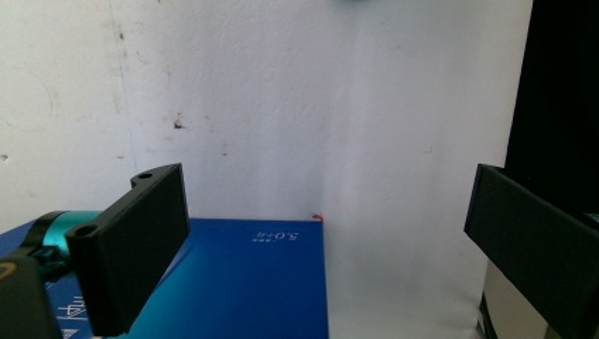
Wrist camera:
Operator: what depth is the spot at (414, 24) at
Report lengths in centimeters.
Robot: About 21.7 cm.
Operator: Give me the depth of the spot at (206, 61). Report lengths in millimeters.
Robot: Maybe 229 mm.
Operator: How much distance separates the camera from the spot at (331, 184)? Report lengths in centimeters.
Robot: It's about 25.0 cm away.
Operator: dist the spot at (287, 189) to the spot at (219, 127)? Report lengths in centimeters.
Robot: Best guess: 7.3 cm.
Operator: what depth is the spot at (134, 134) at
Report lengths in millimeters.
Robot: Close to 246 mm.
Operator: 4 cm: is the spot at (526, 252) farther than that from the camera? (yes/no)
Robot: Yes.
